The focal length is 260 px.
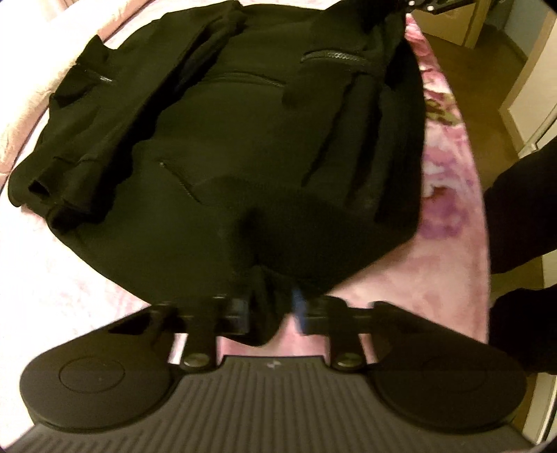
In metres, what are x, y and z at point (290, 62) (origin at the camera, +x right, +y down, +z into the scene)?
(0.018, -0.205, 0.273)

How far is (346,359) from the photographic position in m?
0.063

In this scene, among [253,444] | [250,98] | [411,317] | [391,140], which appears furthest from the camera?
[250,98]

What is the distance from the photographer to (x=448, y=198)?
21.0cm

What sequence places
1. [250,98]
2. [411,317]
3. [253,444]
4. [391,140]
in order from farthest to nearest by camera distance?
1. [250,98]
2. [391,140]
3. [411,317]
4. [253,444]

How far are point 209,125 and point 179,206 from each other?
9.8 cm

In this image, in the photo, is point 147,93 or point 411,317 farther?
point 147,93

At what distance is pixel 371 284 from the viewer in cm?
19.2

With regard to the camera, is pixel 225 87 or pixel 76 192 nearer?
pixel 76 192

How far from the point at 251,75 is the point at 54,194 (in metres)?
0.264

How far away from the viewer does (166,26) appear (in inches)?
12.40

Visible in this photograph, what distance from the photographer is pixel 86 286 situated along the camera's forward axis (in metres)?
0.218

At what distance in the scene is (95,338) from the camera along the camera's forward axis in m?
0.061

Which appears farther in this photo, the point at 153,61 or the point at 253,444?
the point at 153,61

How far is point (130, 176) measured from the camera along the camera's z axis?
24.5 cm

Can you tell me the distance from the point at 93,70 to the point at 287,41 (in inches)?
13.93

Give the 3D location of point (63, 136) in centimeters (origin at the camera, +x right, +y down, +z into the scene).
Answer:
(-31.1, -13.6, 26.6)

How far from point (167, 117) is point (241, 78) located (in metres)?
0.100

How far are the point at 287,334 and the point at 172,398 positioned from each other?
14.5cm

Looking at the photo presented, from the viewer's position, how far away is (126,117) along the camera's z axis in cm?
24.2

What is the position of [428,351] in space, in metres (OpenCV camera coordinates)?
(0.044, 0.035, 0.059)

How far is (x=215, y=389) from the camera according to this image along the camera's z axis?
5.2 cm

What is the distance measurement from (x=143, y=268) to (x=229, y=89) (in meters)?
0.219
